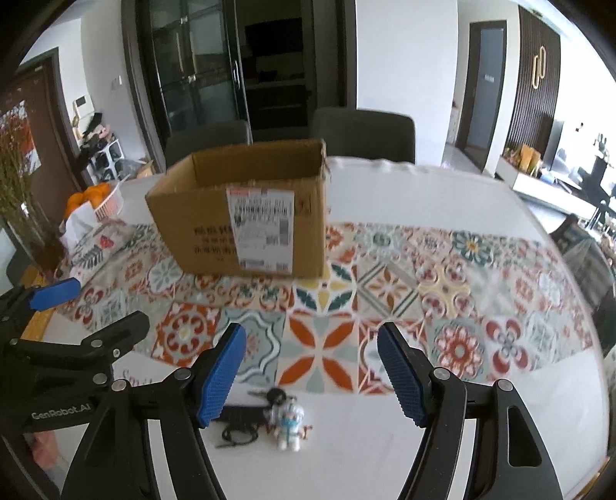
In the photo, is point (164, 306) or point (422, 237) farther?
point (422, 237)

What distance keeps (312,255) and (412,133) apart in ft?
2.21

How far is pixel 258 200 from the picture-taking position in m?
0.24

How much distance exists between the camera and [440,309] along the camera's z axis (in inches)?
11.60

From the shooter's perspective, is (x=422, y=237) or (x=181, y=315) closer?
(x=181, y=315)

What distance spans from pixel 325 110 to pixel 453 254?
649 mm

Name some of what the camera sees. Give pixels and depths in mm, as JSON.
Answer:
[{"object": "open cardboard box", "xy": [246, 208], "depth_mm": 253}, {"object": "keychain figurine", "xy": [288, 427], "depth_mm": 192}, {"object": "black key fob", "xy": [241, 417], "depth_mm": 196}]

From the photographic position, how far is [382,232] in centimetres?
40.5

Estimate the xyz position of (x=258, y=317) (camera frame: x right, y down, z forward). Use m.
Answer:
(-0.069, 0.070, 0.303)

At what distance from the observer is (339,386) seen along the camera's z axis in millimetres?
239

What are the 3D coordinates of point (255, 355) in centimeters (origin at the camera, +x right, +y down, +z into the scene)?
(-6.8, 11.1, 26.8)

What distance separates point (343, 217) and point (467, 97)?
3618 mm

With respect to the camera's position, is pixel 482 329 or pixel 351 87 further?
pixel 351 87

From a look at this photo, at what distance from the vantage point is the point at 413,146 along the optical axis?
693 millimetres

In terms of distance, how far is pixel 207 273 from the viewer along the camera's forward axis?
34.8cm

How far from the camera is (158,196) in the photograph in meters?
0.24

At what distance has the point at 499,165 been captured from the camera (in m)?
1.80

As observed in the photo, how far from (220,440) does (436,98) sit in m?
1.69
